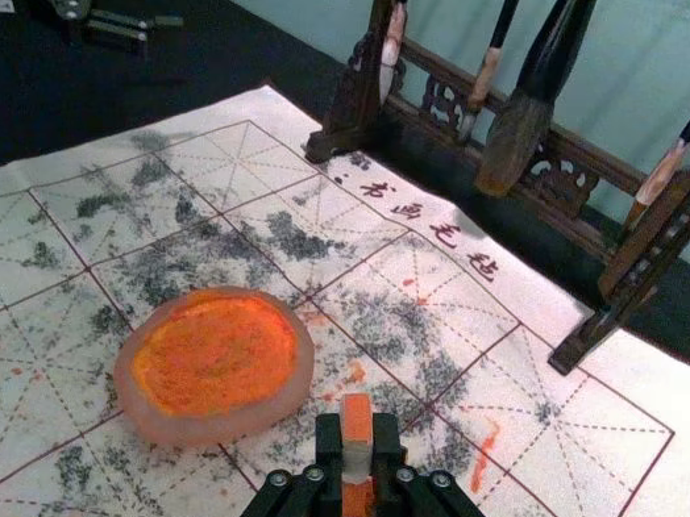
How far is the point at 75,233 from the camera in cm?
34.2

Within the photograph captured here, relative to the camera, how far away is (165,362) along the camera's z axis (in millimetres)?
268

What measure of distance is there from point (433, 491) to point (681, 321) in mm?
298

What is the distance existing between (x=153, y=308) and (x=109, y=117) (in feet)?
0.75

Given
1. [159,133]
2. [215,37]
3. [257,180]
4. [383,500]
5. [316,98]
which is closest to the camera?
[383,500]

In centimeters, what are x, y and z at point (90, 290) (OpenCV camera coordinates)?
(-15.6, 1.9, 31.1)

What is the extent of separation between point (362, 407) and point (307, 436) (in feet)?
0.38

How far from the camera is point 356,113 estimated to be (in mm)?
432

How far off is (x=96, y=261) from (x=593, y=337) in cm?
30.8

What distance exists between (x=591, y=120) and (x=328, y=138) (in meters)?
0.21

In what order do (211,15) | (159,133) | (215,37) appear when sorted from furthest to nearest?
(211,15) > (215,37) > (159,133)

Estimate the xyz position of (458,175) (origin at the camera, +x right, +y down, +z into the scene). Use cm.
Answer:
(9.8, -7.2, 45.1)

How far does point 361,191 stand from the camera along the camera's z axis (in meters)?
0.42

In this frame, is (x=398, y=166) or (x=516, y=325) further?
(x=398, y=166)

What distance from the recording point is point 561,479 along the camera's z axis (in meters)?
0.26

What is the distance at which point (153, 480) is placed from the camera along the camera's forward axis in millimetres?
239

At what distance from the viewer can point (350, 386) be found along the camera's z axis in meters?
0.29

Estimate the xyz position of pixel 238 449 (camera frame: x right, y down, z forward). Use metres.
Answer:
(-0.053, 0.095, 0.255)

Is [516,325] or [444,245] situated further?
[444,245]

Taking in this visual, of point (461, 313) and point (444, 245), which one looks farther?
point (444, 245)

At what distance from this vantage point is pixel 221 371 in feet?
0.89

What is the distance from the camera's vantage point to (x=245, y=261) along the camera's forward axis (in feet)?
1.14

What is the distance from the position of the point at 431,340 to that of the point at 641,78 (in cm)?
25.8
